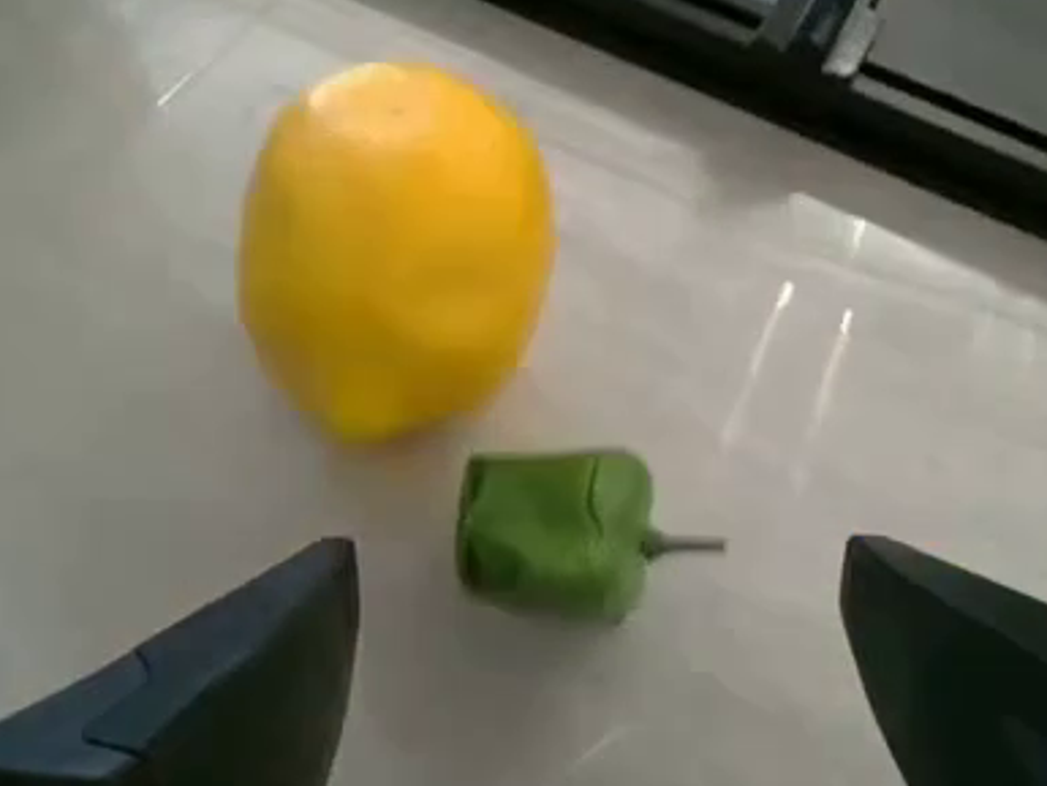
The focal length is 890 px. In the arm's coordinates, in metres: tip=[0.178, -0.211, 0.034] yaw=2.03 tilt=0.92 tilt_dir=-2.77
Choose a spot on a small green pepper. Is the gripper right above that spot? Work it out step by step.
Small green pepper: at (561, 542)
Going straight down, the gripper lands at: (563, 676)
Gap right in the picture ≈ -0.003 m
Gap up in the picture ≈ 0.016 m
Picture right, in the arm's axes = (cos(yaw), sin(yaw)) = (cos(2.03), sin(2.03)) = (-0.443, 0.896)
Picture up, in the arm's axes = (-sin(yaw), cos(yaw)) = (-0.896, -0.443)
Move = gap right × picture right + gap up × picture up = -0.003 × (-0.443, 0.896) + 0.016 × (-0.896, -0.443) = (-0.013, -0.010) m
Target = tip + move = (0.178, -0.211) + (-0.013, -0.010) = (0.165, -0.221) m
Distance to move = √((-0.013)² + (-0.010)²) = 0.016 m
Lined up (within 0.02 m)? 0.016 < 0.02, so yes
